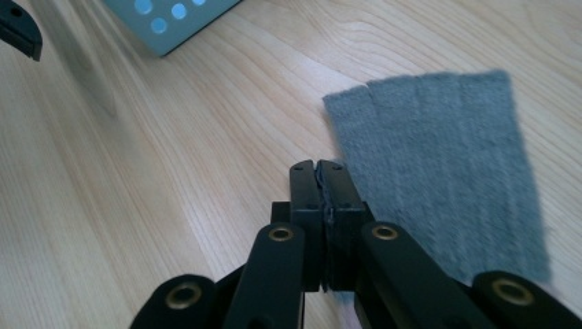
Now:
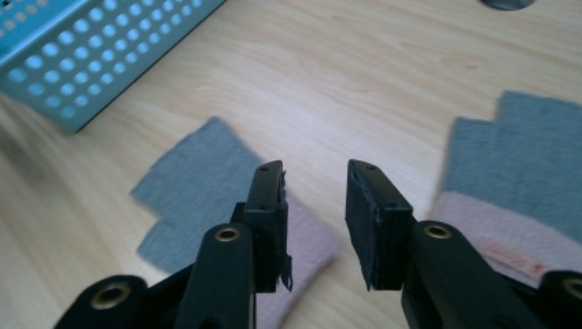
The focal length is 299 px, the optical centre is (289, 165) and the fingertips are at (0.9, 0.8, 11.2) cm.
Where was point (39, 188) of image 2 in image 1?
[110, 128]
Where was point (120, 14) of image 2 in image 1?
out of view
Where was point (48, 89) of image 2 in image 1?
out of view
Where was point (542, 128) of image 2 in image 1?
out of view
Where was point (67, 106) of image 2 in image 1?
[160, 16]
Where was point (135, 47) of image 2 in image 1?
out of view
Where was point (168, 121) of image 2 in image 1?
[297, 68]
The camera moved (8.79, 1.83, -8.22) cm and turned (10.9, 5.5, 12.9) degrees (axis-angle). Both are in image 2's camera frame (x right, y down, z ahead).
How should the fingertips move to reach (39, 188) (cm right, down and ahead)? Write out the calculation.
Same point in image 1: (110, 128)
Lens distortion: small
Corrected for the turn = (110, 128) rotated by (-10.9, -5.5, -12.9) degrees = (70, 231)
Parallax in y = 231 - 188 = 43 px
Pixels from centre = 231 - 165 = 66 px
Depth = (focal length * move down - pixels from centre * move ahead) / parallax = (299 * 1.83 - 66 * (-8.22)) / 43 = (547.17 - (-542.52)) / 43 = 1089.69 / 43 = 25.3 cm
Right of the camera: about -21.5 cm
Down from the camera: about 2.0 cm
From the fingertips = (right, down, depth) - fingertips = (-21.5, 2.0, 25.3) - (0.9, 0.8, 11.2) = (-22.4, 1.2, 14.1) cm
Between the fingers? no
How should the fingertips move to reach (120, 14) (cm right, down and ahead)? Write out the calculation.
Same point in image 1: out of view, so can't triangulate
Depth: about 25.6 cm
Right of the camera: about -14.7 cm
Down from the camera: about -13.1 cm
From the fingertips = (right, down, depth) - fingertips = (-14.7, -13.1, 25.6) - (0.9, 0.8, 11.2) = (-15.6, -13.9, 14.4) cm
Between the fingers? no
